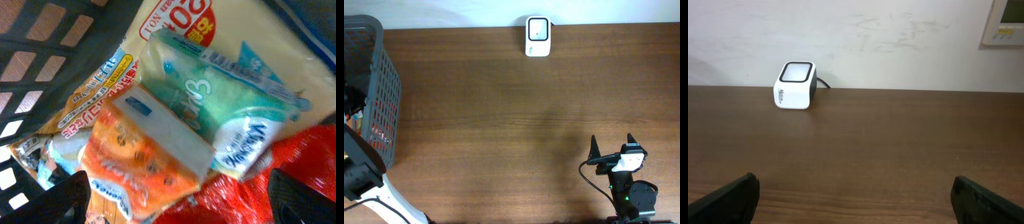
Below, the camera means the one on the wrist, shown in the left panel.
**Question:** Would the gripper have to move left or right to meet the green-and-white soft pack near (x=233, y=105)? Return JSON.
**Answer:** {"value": "right"}

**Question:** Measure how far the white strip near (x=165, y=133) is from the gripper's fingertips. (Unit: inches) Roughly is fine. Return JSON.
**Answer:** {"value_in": 1}

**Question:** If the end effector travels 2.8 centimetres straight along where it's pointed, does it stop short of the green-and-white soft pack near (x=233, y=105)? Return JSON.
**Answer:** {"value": false}

